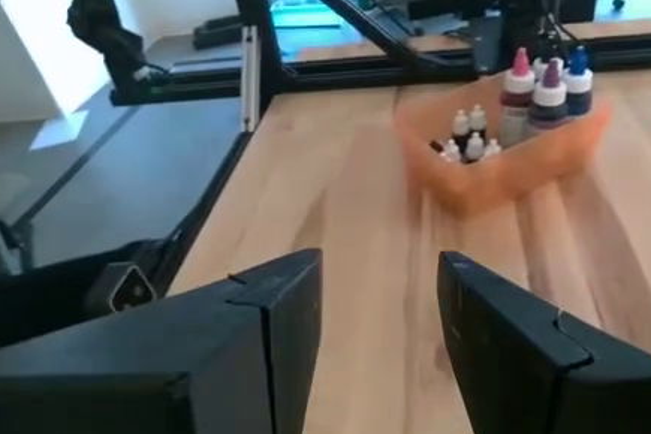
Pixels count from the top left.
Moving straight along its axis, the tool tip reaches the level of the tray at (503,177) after 33 cm.
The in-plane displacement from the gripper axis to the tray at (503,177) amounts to 14 cm to the right and 10 cm down.
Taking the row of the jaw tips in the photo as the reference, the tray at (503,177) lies above it.
